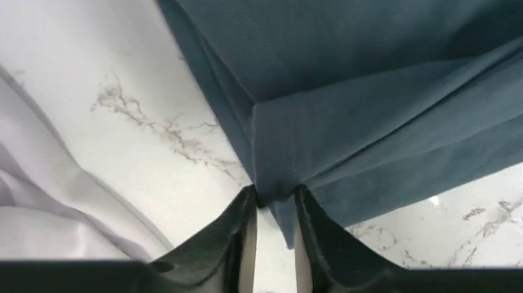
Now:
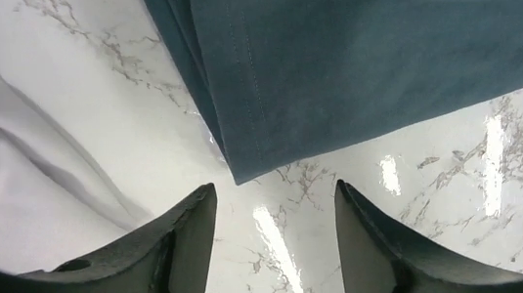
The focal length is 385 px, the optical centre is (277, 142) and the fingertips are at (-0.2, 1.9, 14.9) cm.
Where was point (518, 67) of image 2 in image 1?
out of view
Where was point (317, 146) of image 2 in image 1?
[365, 212]
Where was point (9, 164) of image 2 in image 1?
[86, 242]
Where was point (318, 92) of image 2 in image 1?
[366, 165]
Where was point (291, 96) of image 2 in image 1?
[341, 173]
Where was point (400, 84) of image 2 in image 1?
[446, 153]
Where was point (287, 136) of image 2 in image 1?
[337, 206]
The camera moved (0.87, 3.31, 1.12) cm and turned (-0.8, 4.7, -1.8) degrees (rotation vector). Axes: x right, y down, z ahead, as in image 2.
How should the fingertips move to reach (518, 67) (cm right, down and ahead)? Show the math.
In image 1: out of view, so can't triangulate
Estimated depth ≈ 20.6 cm
Right of the camera ≈ 13.1 cm
Down from the camera ≈ -4.0 cm
From the fingertips = (right, down, depth) - fingertips = (13.1, -4.0, 20.6) - (-0.2, 1.9, 14.9) = (13.3, -5.9, 5.7) cm
Would closing now pinch that exact spot? no
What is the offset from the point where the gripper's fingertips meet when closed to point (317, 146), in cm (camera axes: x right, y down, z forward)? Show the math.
In image 1: (365, 212)
Lens distortion: small
Without the rotation = (365, 212) rotated by (0.8, -4.7, 1.8) degrees = (330, 208)
Disparity in y = 208 - 146 = 62 px
Pixels from centre = 208 - 142 = 66 px
Depth = (focal length · move down - pixels from centre · move ahead) / disparity = (385 · 3.31 - 66 · 1.12) / 62 = (1274.35 - 73.92) / 62 = 1200.43 / 62 = 19.4 cm
Right of the camera = (x - centre x) · depth / focal length = (317 - 277) · 19.4 / 385 = 2.0 cm
Down from the camera = (y - centre y) · depth / focal length = (146 - 142) · 19.4 / 385 = 0.2 cm
From the fingertips = (right, down, depth) - fingertips = (2.0, 0.2, 19.4) - (-0.2, 1.9, 14.9) = (2.2, -1.7, 4.5) cm
Would closing now pinch that exact spot? no
